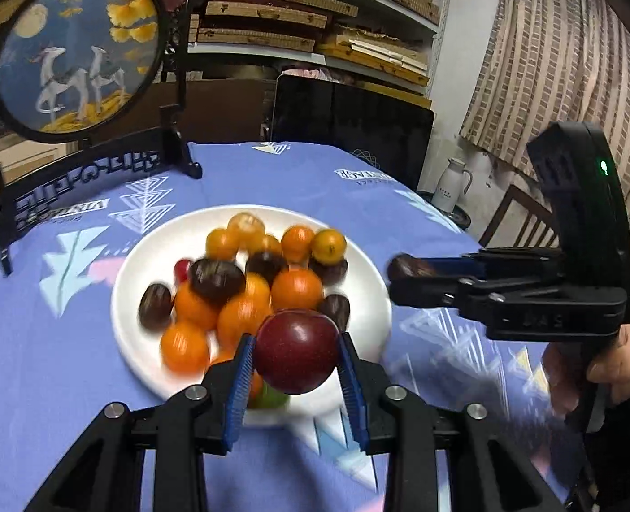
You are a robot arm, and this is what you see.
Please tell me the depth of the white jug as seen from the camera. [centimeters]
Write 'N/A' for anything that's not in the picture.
133.4 centimeters

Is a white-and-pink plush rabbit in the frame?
no

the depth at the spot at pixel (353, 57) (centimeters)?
109.4 centimeters

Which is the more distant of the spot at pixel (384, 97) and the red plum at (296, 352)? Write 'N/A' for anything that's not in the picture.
the spot at pixel (384, 97)

